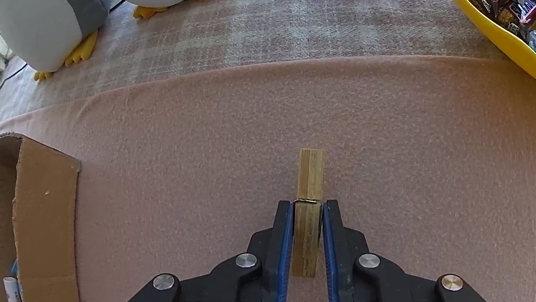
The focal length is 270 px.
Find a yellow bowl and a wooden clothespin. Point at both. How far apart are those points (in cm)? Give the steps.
Yellow bowl: at (481, 19), depth ≈ 11.6 cm
Wooden clothespin: at (311, 172), depth ≈ 12.2 cm
Difference in the image plane ≈ 12.4 cm
Depth difference = 12.2 - 11.6 = 0.6 cm
Straight-line distance = √(difference in the image plane² + depth difference²) = √(12.4² + 0.6²) = 12.4 cm
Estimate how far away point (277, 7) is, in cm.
19.1
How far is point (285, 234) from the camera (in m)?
0.095
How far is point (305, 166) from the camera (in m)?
0.123
